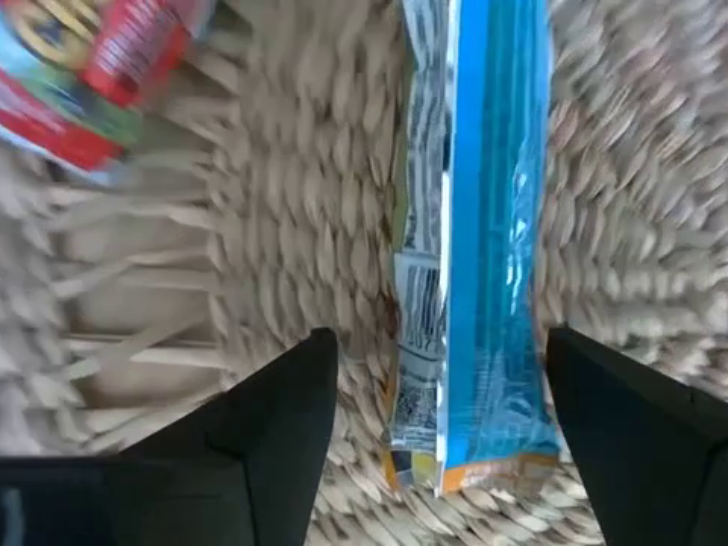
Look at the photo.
The 3D distance between the blue bar located at (493, 228) and the red-wrapped bar located at (76, 76) comes to 3.0 inches.
In this image, the depth of the blue bar located at (493, 228) is roughly 3.4 inches.
distance from the spot at pixel (65, 499) to the spot at pixel (56, 135) is roughly 3.2 inches
The camera sees the red-wrapped bar located at (76, 76) at a depth of 3.5 inches.
The camera is separated from the spot at pixel (269, 439) by 2.6 inches.
Along the camera's viewing axis, the spot at pixel (630, 214) is 4.2 inches out.
The front-to-back separation from the spot at pixel (65, 499) back to the spot at pixel (102, 126) is 2.4 inches.
In the comparison between the spot at pixel (407, 254) and the spot at pixel (270, 514), the closer to the camera is the spot at pixel (270, 514).
